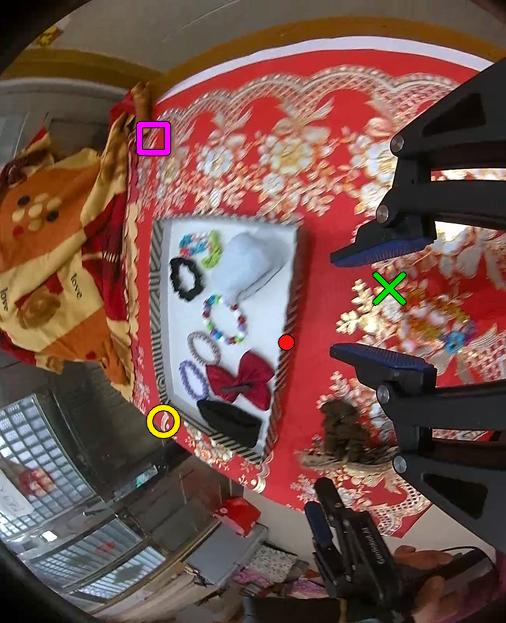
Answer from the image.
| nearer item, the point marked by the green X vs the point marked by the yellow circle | The point marked by the green X. |
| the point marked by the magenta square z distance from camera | 32.4 centimetres. |
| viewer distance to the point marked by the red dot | 25.1 centimetres. |
